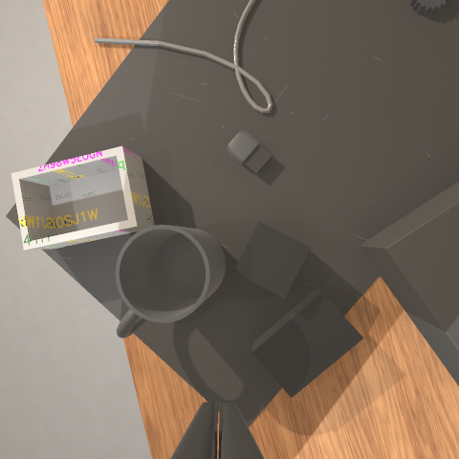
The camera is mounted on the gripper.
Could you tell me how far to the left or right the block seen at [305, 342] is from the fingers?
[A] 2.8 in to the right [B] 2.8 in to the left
[A]

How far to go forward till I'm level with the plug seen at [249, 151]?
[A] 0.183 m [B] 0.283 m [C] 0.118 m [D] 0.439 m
[A]

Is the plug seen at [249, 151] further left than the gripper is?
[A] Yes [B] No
[B]

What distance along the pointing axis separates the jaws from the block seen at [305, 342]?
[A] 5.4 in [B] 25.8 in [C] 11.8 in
[A]

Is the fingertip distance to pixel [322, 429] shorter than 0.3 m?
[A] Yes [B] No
[A]

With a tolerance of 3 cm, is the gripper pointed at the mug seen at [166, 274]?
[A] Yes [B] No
[B]

